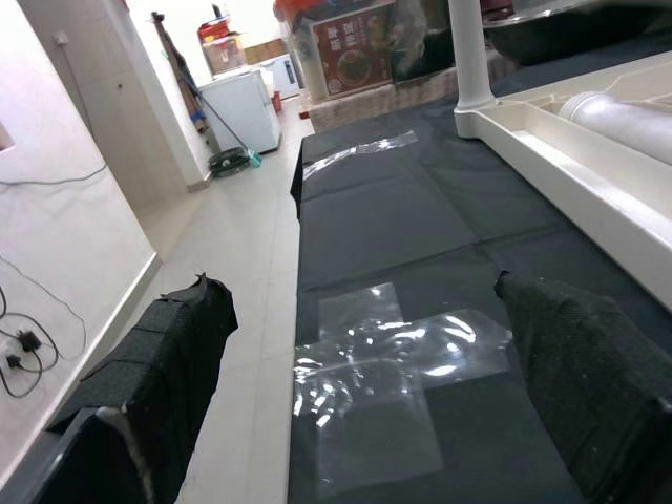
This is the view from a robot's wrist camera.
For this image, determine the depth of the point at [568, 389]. Roughly 3.0 in.
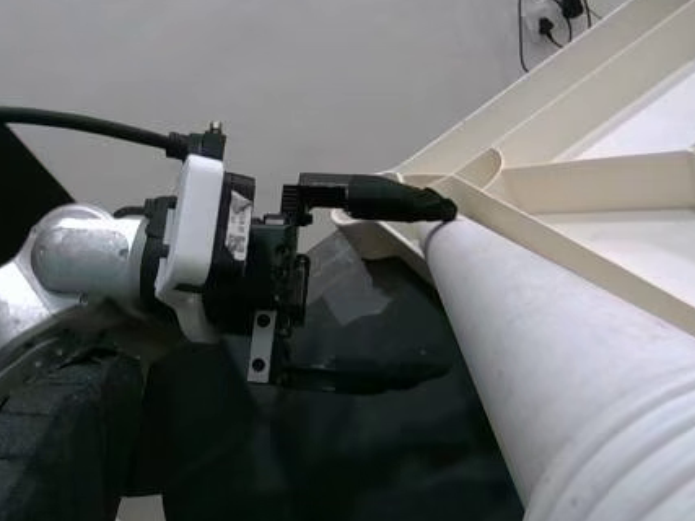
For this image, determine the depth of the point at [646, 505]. Roughly 2.7 in.
